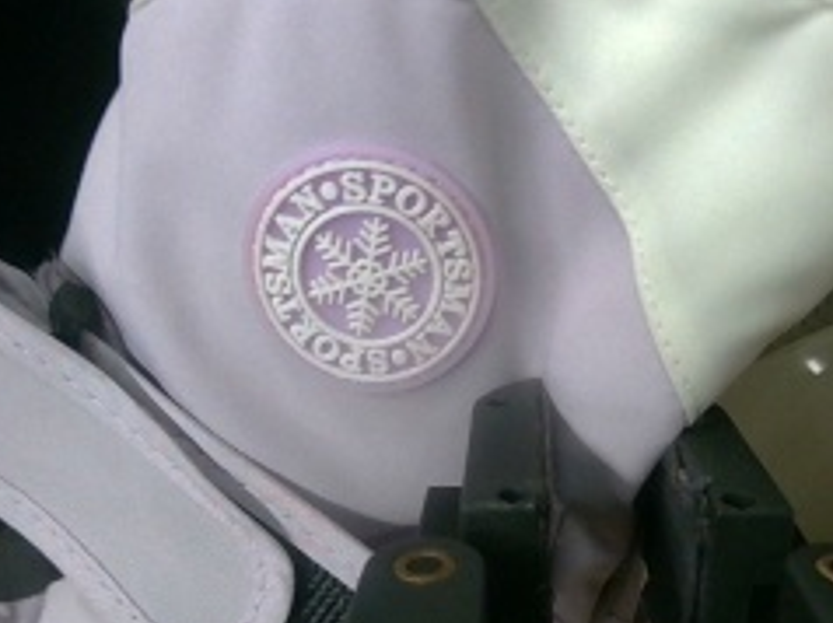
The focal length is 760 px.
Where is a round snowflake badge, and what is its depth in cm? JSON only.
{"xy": [372, 243], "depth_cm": 9.0}
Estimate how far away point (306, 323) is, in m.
0.093
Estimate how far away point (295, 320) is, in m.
0.093
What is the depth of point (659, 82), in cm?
8.3
